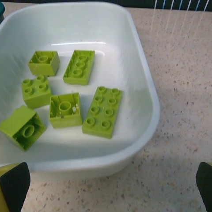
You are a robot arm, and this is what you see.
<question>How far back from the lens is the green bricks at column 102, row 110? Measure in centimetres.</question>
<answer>About 19.3 centimetres</answer>
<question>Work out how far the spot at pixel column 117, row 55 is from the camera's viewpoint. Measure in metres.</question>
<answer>About 0.269 metres</answer>
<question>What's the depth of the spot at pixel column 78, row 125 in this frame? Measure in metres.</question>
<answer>About 0.191 metres</answer>
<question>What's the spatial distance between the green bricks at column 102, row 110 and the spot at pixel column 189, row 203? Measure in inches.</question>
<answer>About 4.7 inches</answer>
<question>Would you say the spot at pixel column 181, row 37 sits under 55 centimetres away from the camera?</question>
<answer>Yes</answer>
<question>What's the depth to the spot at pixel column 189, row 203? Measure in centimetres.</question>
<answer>About 14.2 centimetres</answer>
